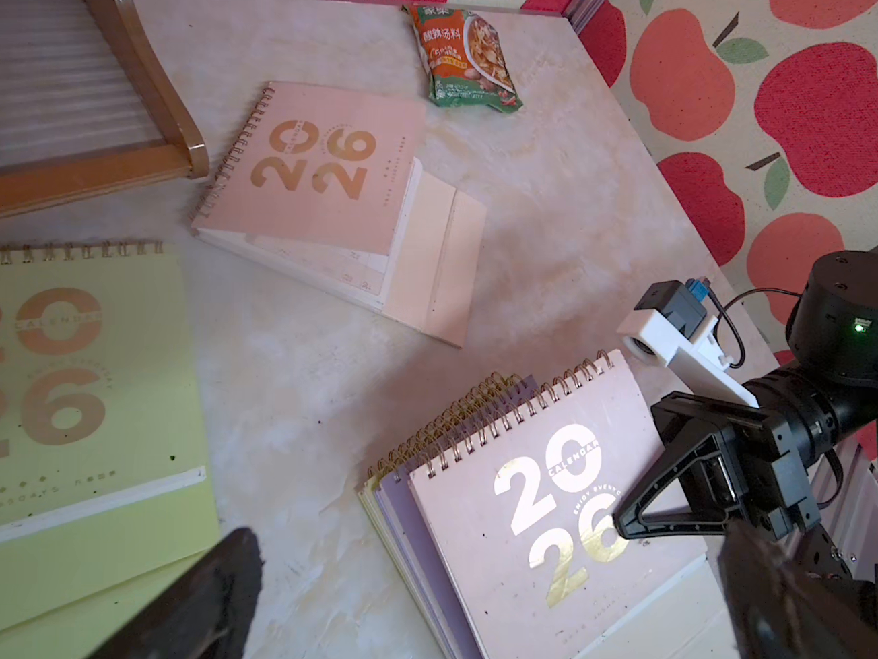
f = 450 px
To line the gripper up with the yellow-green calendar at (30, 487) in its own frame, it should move 8.6 in left and 3.6 in down.
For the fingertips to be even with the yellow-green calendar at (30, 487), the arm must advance 3.6 in.
